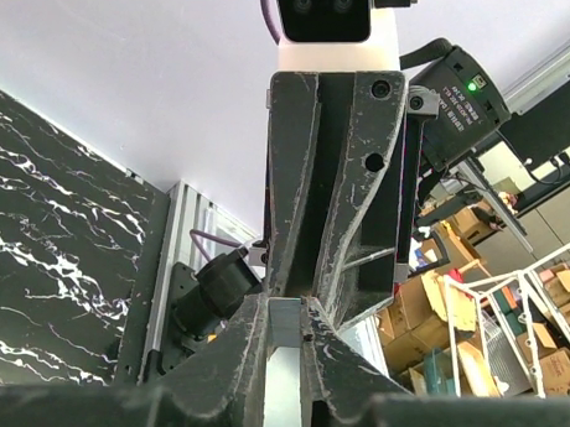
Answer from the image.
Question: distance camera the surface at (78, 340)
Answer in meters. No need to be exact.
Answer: 0.53

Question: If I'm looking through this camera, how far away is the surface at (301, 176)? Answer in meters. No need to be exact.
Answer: 0.20

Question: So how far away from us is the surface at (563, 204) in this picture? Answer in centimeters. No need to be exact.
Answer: 449

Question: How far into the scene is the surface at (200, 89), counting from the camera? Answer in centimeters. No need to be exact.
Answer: 79

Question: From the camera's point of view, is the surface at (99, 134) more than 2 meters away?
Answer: No.

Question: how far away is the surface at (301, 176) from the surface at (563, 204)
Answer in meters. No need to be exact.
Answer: 5.02

